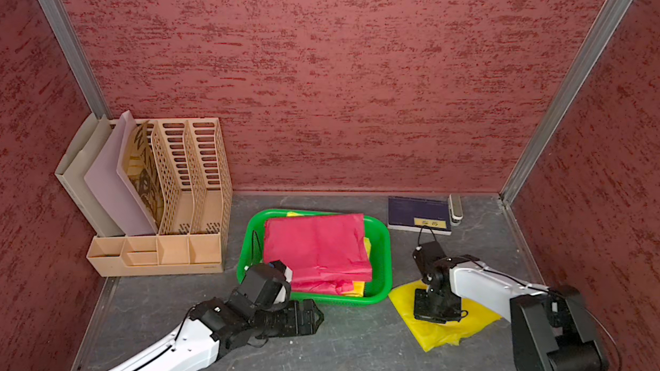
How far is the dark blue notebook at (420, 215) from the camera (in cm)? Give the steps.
Real size ≈ 18.3 cm
Endpoints: (389, 213), (450, 217)
Size in the image = √((450 - 389)² + (217 - 213)²) = 61 px
Focal length ≈ 390 px
Distance from the camera = focal length · real size / size in the image = 390 · 18.3 / 61 = 117.0 cm
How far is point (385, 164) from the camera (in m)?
1.180
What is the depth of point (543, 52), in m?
0.917
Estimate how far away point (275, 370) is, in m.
0.880
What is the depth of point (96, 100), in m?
0.985
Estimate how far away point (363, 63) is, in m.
0.927
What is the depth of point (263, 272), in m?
0.622
